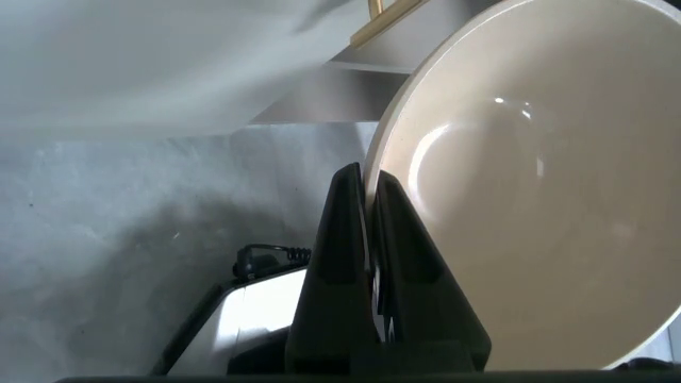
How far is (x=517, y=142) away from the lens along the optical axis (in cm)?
17.4

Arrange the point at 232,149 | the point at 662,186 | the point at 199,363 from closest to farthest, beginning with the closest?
the point at 662,186
the point at 199,363
the point at 232,149

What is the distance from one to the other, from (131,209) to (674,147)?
0.726m

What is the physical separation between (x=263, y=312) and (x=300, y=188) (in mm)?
312

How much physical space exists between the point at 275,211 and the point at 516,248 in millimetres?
651

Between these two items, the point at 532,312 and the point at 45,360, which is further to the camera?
the point at 45,360

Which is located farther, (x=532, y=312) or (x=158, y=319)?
(x=158, y=319)

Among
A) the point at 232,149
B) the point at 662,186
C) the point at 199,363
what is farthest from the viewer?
the point at 232,149

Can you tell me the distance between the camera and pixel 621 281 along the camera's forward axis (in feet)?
0.545

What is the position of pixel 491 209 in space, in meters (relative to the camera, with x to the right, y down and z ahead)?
(0.079, 0.007, 0.181)

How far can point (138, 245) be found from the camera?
2.130 ft

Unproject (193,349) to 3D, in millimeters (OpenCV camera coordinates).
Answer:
(-230, 240, 534)

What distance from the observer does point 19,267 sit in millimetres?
556

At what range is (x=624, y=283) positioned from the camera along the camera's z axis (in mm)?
165

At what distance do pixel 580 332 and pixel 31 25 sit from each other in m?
0.338

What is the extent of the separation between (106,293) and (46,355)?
0.130m

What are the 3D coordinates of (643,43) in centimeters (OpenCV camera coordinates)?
(11.8, -6.0, 13.4)

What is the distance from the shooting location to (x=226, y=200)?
732 mm

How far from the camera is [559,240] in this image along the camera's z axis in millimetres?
180

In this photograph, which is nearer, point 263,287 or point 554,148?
point 554,148

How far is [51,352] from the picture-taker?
58.5cm

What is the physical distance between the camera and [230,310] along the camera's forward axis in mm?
559

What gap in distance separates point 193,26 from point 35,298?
0.605 m
